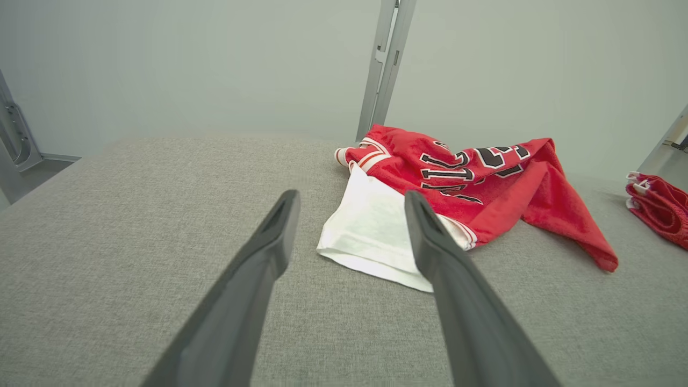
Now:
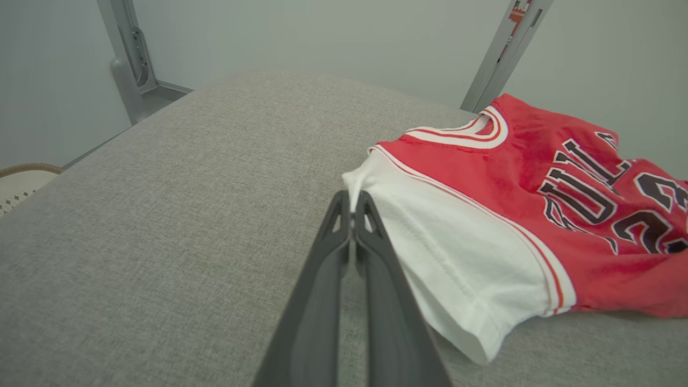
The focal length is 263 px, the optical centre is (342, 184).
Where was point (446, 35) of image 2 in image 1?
[326, 79]
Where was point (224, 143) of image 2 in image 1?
[95, 213]
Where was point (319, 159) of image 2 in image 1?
[191, 211]
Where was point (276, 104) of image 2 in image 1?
[154, 166]
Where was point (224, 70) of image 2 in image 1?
[118, 132]
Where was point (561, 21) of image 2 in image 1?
[412, 59]
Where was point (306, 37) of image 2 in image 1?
[200, 93]
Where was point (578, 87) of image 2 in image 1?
[440, 107]
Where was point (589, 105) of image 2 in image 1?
[452, 119]
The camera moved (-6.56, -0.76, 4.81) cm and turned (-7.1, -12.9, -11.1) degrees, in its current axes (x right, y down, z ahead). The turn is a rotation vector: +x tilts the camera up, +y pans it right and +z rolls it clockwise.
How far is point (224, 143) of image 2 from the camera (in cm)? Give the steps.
Match in image 1: (95, 213)
Lens distortion: too large to triangulate
Estimated depth ≈ 23.3 cm
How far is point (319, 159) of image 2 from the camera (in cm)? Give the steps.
Match in image 1: (191, 211)
Lens distortion: small
Corrected for the turn = (191, 211) rotated by (7.1, 12.9, 11.1) degrees = (262, 156)
Parallax in x = 262 - 319 = -57 px
Pixels from centre = 262 - 342 = -80 px
Depth = (focal length · move right - pixels from centre · move ahead) / parallax = (263 · (-6.56) - (-80) · 4.81) / (-57) = (-1725.28 - (-384.8)) / (-57) = -1340.48 / (-57) = 23.5 cm
